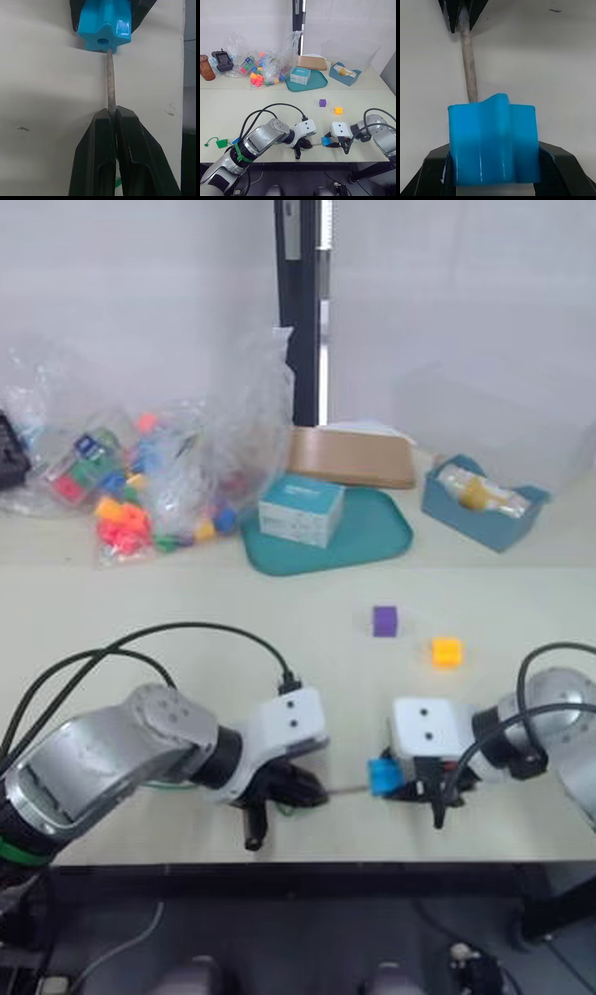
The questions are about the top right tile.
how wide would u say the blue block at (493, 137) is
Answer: 3.2 centimetres
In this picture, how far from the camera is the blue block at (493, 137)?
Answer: 7.9 centimetres
